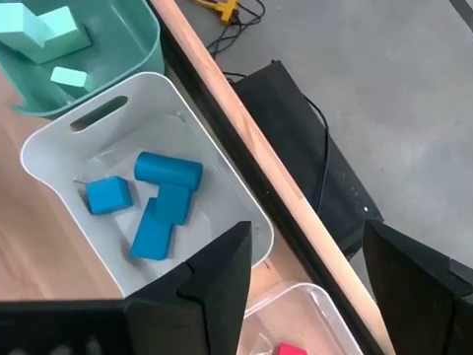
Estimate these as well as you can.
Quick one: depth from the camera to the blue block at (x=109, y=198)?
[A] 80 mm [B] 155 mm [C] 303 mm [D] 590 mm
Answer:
[C] 303 mm
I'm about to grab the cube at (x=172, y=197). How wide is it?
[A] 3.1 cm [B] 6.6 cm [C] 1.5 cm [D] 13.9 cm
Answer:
[A] 3.1 cm
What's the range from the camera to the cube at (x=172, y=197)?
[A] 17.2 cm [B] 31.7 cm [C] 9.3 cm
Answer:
[B] 31.7 cm
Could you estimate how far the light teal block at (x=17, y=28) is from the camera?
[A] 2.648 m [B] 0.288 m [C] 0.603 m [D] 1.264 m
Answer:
[B] 0.288 m
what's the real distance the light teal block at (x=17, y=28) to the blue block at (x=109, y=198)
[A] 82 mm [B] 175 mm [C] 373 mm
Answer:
[B] 175 mm
